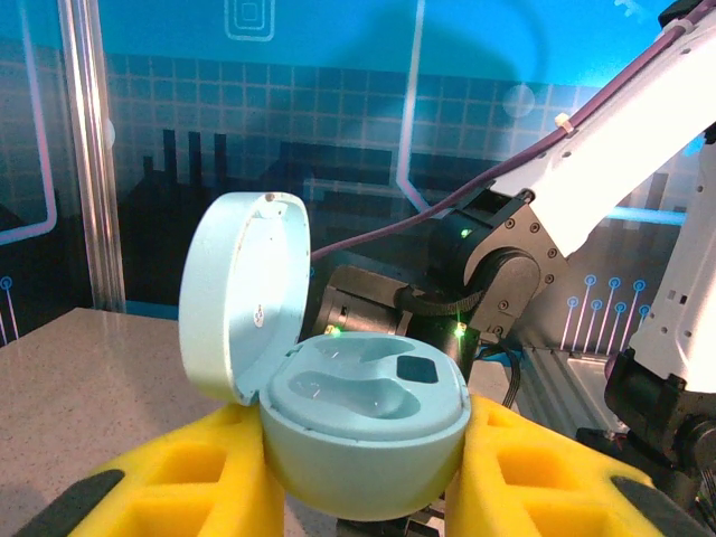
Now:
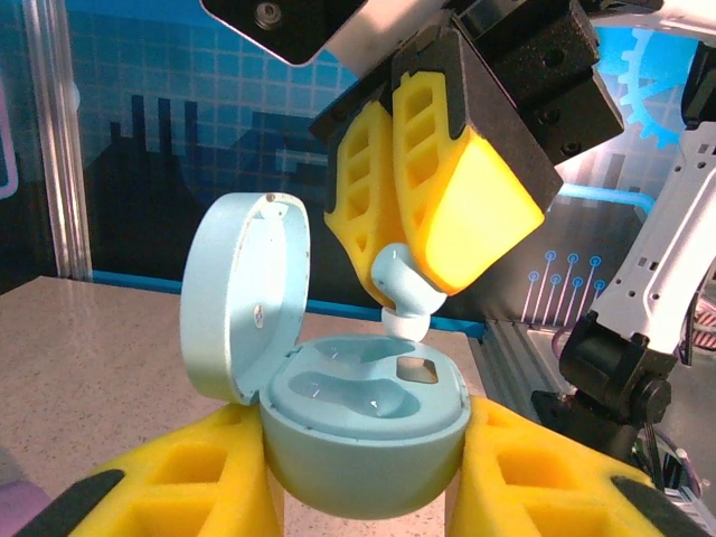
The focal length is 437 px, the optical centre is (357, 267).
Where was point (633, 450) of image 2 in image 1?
[696, 499]
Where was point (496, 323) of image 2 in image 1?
[533, 351]
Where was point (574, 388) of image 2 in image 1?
[623, 425]
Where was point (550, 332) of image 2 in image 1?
[593, 361]
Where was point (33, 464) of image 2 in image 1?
hidden
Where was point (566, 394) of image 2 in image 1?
[615, 432]
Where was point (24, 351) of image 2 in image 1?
[59, 386]
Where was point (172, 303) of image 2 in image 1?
hidden
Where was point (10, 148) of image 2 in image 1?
[50, 185]
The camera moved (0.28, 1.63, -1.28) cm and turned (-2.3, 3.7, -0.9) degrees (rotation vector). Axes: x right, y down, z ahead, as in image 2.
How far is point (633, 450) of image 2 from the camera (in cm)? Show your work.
Match in image 1: (696, 499)
Lens distortion: small
Without the rotation = (696, 499) rotated by (2.3, -3.7, 0.9) degrees = (644, 472)
Disparity in y = 472 - 450 = 22 px
Pixels from centre = 472 - 267 = 205 px
Depth = (focal length * move down - pixels from centre * move ahead) / disparity = (437 * 1.63 - 205 * (-1.28)) / 22 = (712.31 - (-262.4)) / 22 = 974.71 / 22 = 44.3 cm
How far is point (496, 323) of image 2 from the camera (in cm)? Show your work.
Match in image 1: (533, 351)
Lens distortion: small
Without the rotation = (533, 351) rotated by (2.3, -3.7, 0.9) degrees = (499, 334)
Disparity in y = 334 - 323 = 11 px
Pixels from centre = 334 - 267 = 67 px
Depth = (focal length * move down - pixels from centre * move ahead) / disparity = (437 * 1.63 - 67 * (-1.28)) / 11 = (712.31 - (-85.76)) / 11 = 798.07 / 11 = 72.6 cm
